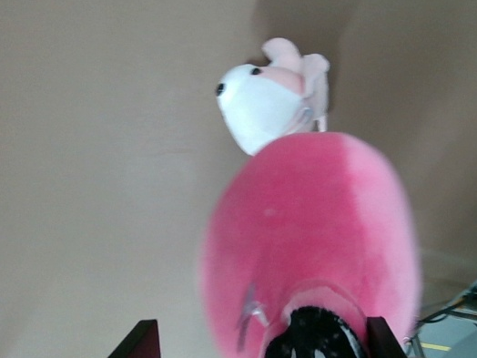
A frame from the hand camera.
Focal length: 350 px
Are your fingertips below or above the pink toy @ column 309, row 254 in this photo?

below

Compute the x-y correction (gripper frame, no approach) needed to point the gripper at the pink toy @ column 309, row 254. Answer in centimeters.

right: 2.2, then up: 2.9

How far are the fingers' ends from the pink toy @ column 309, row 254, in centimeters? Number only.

4.0

